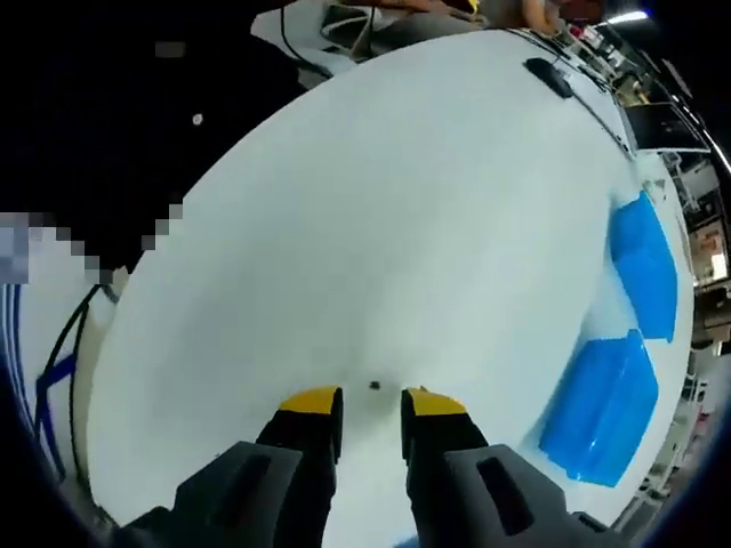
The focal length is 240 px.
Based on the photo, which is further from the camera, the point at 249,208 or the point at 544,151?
the point at 544,151

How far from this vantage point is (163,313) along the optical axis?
0.130m

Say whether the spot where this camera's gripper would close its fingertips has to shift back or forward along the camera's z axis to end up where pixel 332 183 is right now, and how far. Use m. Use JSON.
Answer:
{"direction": "forward", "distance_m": 0.023}

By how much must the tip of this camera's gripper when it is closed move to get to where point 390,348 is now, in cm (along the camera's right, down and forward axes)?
(0.1, -1.4, 0.9)

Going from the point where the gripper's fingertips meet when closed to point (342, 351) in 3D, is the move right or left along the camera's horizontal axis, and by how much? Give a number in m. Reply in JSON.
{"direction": "left", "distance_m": 0.027}

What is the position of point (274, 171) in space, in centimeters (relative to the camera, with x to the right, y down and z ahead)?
(-6.7, -7.4, 15.0)

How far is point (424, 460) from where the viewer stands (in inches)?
2.38

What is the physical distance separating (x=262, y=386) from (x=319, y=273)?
0.080m

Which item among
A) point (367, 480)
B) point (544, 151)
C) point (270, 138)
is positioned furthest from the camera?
point (544, 151)

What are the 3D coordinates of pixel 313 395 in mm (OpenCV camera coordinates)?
(-25, 53, 96)

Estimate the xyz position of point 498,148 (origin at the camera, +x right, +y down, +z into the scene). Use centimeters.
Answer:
(11.4, -11.3, 17.0)

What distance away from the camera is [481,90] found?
187mm

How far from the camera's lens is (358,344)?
0.449ft

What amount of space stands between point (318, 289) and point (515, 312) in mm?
132

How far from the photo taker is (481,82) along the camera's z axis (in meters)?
0.191

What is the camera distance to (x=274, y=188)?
0.483 ft

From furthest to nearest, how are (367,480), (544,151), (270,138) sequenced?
(544,151) > (270,138) > (367,480)

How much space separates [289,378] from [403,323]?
0.076 m

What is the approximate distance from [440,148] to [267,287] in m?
0.159

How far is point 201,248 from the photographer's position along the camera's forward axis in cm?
13.8

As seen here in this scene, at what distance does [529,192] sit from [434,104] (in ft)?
0.377

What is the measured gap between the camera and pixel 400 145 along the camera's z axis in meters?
0.161

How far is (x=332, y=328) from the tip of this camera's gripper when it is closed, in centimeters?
4.3

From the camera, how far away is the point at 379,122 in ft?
0.537

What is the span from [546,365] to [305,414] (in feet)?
0.558

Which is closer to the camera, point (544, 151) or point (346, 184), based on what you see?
point (346, 184)

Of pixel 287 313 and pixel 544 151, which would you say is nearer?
pixel 287 313
